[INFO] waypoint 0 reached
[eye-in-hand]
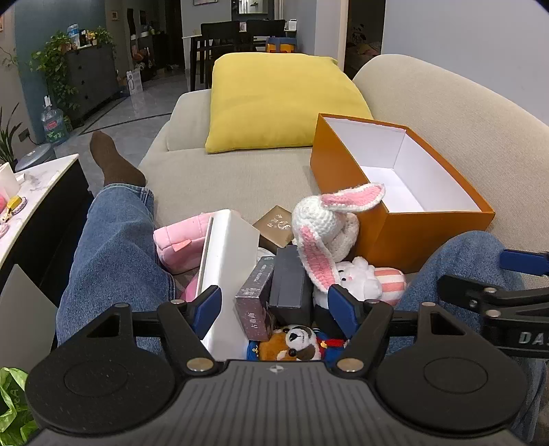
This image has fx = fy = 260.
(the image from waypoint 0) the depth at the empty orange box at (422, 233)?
0.263m.
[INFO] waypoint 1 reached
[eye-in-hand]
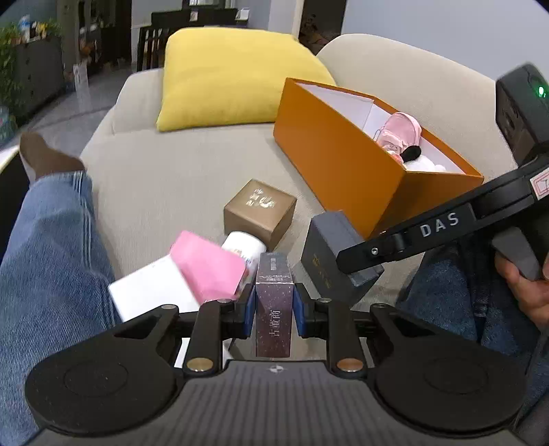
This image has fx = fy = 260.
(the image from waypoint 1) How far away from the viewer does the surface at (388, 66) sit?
0.461m.
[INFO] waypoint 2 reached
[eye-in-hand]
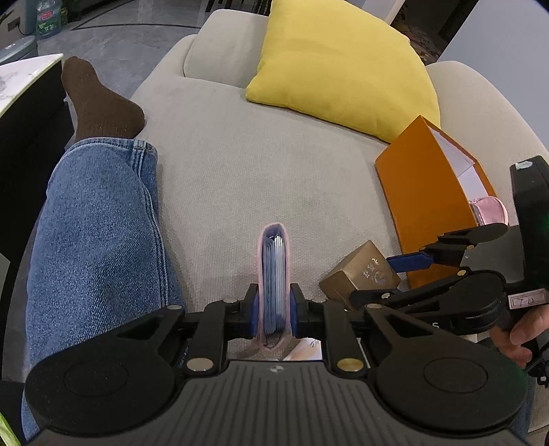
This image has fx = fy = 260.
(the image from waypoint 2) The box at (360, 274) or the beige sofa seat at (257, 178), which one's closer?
The box.
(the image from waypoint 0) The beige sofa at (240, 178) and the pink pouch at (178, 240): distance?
0.239m.
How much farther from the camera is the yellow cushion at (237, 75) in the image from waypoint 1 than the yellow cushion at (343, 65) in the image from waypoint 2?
0.086m.
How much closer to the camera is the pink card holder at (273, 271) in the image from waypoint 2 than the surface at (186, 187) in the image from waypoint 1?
0.198m.
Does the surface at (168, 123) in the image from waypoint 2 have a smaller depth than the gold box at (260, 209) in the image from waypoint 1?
No.
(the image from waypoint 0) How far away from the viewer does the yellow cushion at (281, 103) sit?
0.536m.
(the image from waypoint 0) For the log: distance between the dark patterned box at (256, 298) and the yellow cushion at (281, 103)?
0.476m.
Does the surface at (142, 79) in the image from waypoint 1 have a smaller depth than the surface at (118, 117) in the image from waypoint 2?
No.
